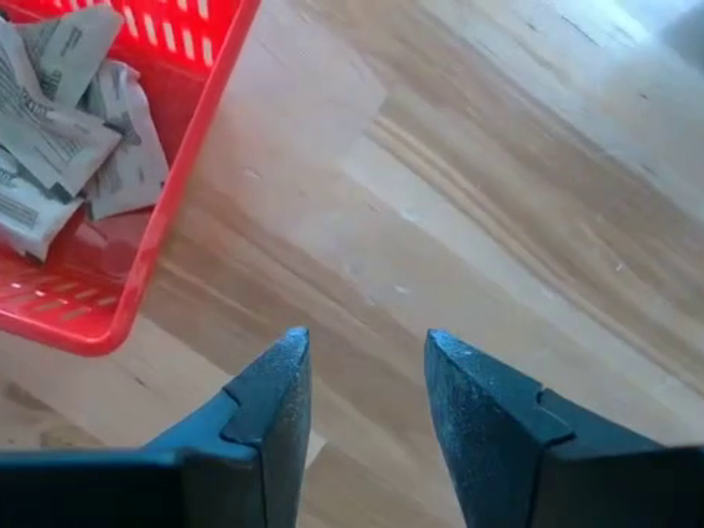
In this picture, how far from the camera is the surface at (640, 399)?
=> About 8.0 inches
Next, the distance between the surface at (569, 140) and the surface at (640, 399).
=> About 4.5 inches
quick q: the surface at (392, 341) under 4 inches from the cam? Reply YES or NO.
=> NO
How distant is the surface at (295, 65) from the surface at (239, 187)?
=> About 2.1 inches
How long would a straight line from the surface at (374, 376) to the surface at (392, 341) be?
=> About 0.6 inches
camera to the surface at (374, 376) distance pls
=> About 7.3 inches
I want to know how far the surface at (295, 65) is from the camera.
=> About 7.4 inches
